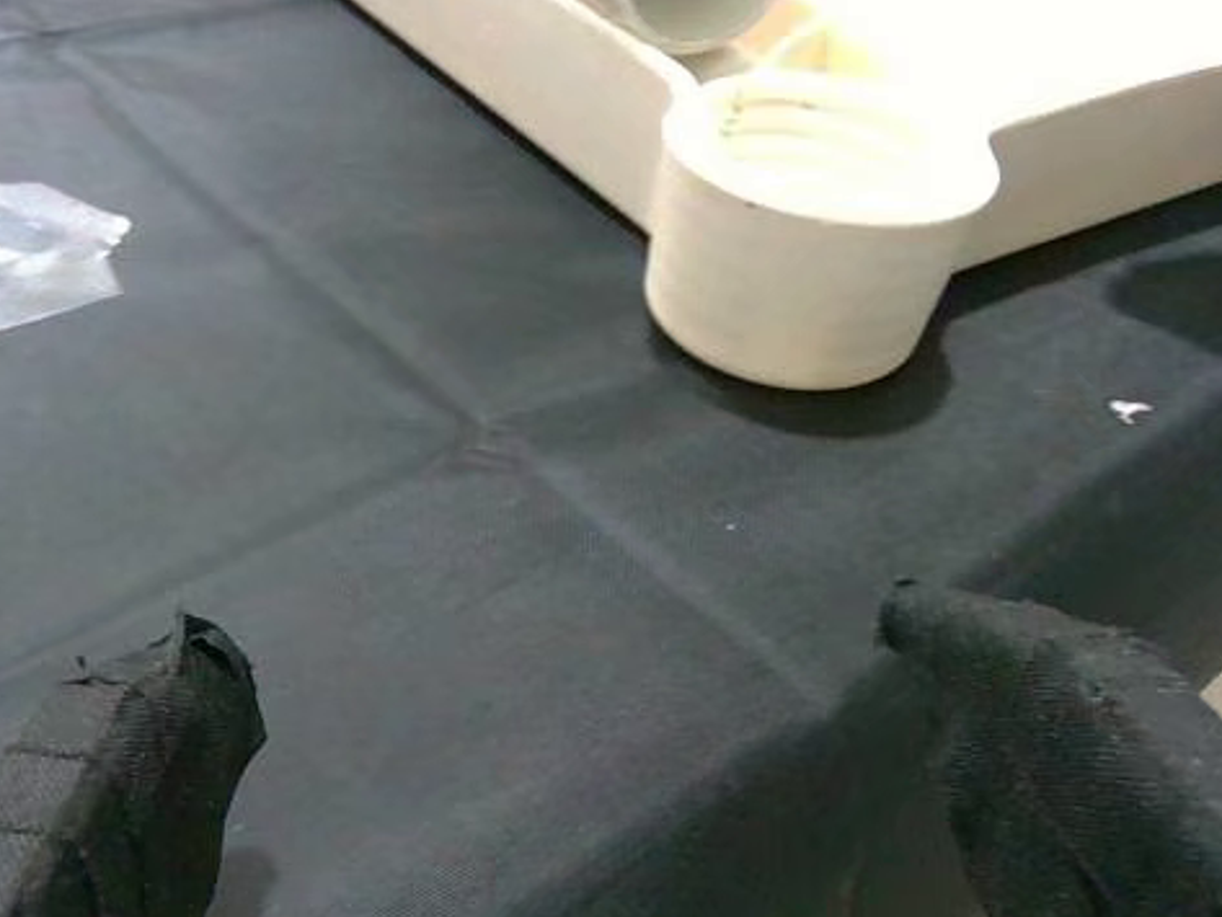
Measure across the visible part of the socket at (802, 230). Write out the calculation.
Real size ≈ 5.8 cm
Edge pixels: (653, 204), (958, 258)
Size in the image = √((958 − 653)² + (258 − 204)²) = 310 px
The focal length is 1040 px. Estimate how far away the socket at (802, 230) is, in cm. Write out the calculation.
Depth = focal length × real size ÷ size in the image = 1040 × 5.8 ÷ 310 = 19.5 cm
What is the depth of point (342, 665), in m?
0.157
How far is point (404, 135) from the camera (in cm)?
27.2
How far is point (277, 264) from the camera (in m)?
0.230
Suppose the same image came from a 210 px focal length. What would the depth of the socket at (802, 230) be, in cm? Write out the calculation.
Depth = focal length × real size ÷ size in the image = 210 × 5.8 ÷ 310 = 3.9 cm
